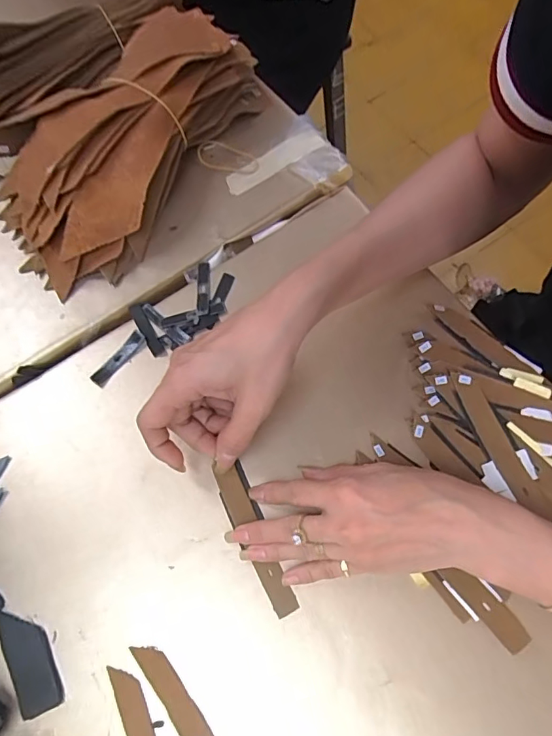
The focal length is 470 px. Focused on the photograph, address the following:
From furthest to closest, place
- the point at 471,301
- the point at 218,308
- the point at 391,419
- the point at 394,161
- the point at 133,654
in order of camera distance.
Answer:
the point at 394,161, the point at 471,301, the point at 218,308, the point at 391,419, the point at 133,654

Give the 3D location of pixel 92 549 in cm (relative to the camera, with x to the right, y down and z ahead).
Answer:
(-12.7, 12.8, 31.5)

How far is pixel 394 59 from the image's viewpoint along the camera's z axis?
1578 millimetres

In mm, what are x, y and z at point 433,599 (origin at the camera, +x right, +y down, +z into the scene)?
(104, 154, 295)

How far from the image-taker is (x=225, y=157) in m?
0.46

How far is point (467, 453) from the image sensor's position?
1.106 feet

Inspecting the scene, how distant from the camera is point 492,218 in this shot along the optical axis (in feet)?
1.24

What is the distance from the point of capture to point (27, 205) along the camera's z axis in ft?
1.29

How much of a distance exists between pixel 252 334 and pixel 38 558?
0.21 meters

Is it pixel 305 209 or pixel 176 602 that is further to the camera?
pixel 305 209

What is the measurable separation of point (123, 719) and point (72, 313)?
29.8cm

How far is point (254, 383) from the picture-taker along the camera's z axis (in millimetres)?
293

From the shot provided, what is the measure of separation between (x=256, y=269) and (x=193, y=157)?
0.13 metres

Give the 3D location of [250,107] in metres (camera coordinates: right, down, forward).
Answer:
(-0.024, -0.236, 0.472)

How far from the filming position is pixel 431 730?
0.872 feet

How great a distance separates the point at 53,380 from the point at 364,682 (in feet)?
1.03

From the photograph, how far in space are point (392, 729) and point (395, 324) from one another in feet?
0.93

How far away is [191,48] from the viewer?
0.41m

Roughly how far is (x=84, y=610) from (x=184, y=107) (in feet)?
1.29

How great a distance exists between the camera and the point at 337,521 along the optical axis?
27.3 cm

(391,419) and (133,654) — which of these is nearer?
(133,654)

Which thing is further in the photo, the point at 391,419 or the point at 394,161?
the point at 394,161

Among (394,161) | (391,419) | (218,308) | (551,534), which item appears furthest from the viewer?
(394,161)
